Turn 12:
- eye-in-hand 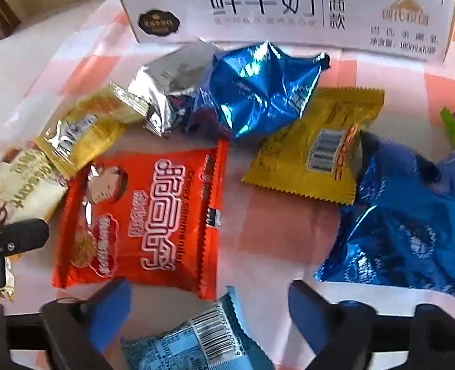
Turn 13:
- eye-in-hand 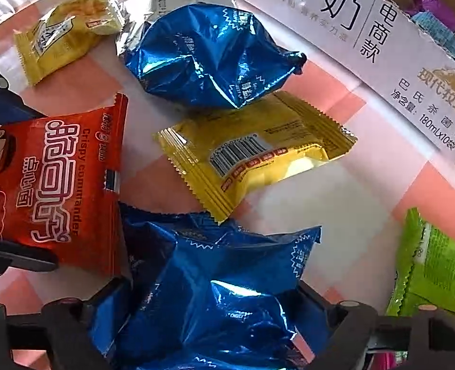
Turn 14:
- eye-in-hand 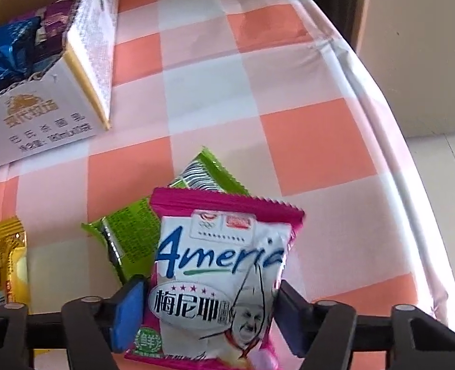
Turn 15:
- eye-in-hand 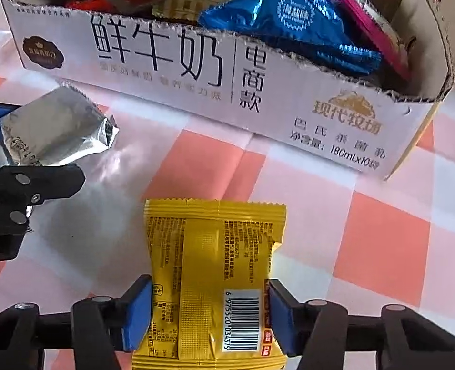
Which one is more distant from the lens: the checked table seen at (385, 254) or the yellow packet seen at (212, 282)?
The checked table
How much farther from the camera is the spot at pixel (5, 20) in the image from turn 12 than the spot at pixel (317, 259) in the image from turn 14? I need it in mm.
920 mm
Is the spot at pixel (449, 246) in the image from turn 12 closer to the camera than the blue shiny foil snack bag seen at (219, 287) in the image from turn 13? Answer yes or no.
No
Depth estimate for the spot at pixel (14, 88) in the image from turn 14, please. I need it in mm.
163 mm
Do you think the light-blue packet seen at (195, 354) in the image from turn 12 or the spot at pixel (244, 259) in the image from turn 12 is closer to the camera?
The light-blue packet seen at (195, 354) in the image from turn 12
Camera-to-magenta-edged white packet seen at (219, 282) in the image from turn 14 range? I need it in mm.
115 mm
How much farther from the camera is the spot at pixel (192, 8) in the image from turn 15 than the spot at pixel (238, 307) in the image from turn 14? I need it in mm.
108 mm
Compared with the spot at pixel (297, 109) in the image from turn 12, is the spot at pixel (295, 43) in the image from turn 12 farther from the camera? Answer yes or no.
Yes
